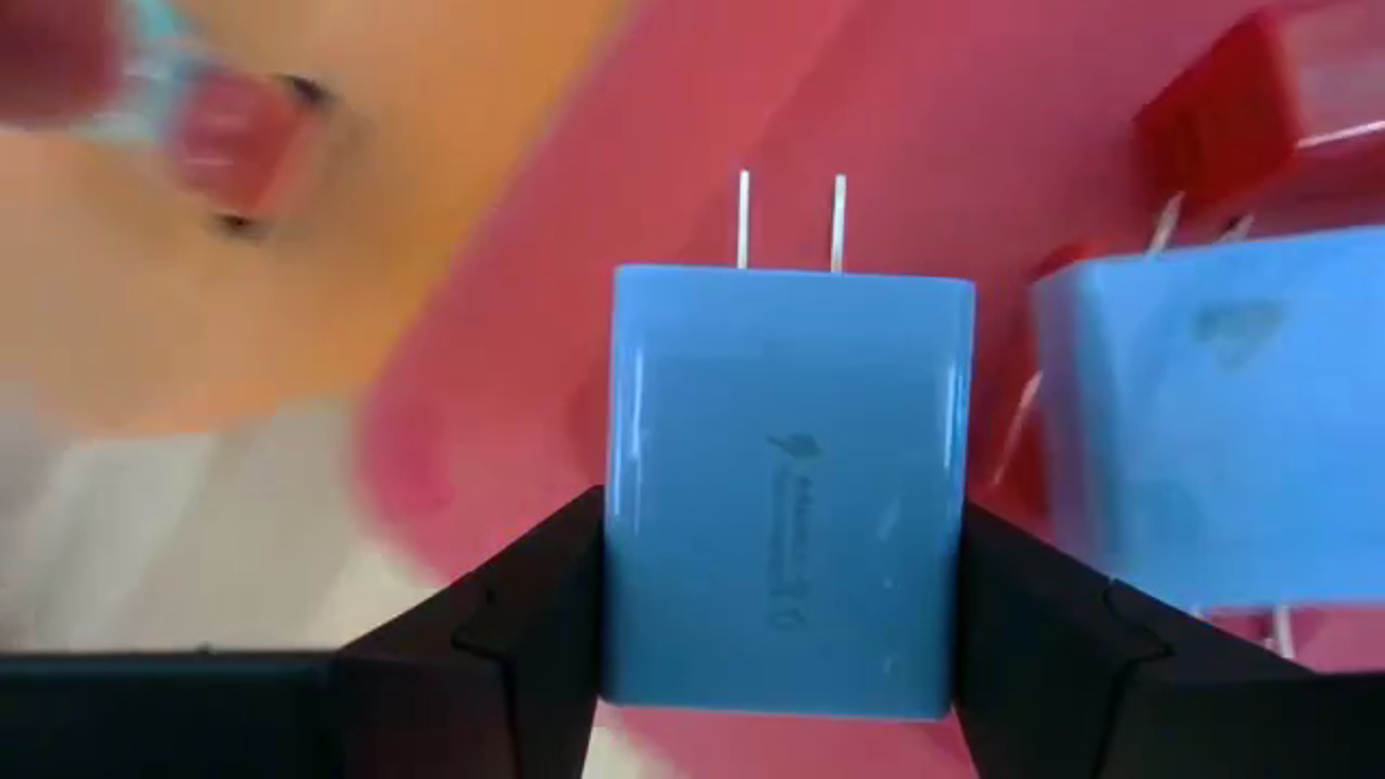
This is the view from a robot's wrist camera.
width (the lavender-blue charger block at (784, 487))	4.4 cm
